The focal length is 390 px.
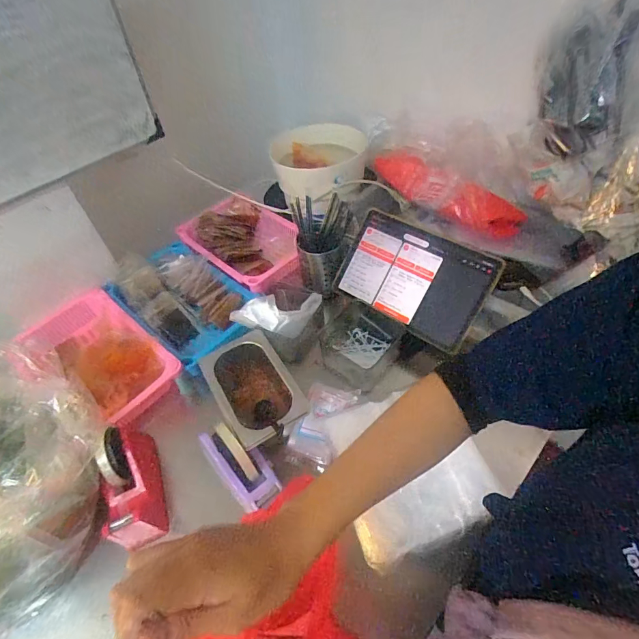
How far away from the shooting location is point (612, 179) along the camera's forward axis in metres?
0.554

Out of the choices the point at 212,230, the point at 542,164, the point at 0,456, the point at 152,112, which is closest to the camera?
the point at 0,456

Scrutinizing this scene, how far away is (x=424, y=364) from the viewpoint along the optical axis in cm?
64.7

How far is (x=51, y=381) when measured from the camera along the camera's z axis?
21.79 inches

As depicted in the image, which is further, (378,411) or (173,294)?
(173,294)

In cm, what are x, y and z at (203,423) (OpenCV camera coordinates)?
(-19.3, 17.3, 65.4)

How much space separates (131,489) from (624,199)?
0.796m

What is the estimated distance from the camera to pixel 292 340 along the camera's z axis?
2.143ft

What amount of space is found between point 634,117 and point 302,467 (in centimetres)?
64.1

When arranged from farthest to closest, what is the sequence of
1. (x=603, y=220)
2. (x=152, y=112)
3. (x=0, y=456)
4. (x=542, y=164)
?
(x=152, y=112), (x=542, y=164), (x=603, y=220), (x=0, y=456)

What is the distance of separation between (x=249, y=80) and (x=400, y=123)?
1.032 feet

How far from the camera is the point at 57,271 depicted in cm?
70.4

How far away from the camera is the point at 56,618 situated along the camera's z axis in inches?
20.12

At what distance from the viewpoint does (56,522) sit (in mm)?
460

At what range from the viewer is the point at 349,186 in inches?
33.21

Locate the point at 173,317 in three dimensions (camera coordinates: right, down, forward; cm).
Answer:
(-27.4, -0.3, 73.9)

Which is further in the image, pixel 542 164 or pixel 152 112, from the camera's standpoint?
pixel 152 112

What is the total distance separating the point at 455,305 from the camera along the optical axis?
629 mm

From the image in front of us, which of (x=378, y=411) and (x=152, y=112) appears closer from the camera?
(x=378, y=411)

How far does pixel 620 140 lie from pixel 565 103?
129 millimetres

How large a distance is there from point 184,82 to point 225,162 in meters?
0.277

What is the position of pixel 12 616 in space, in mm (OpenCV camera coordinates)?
(-367, 355, 470)

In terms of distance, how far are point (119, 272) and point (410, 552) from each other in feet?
2.272
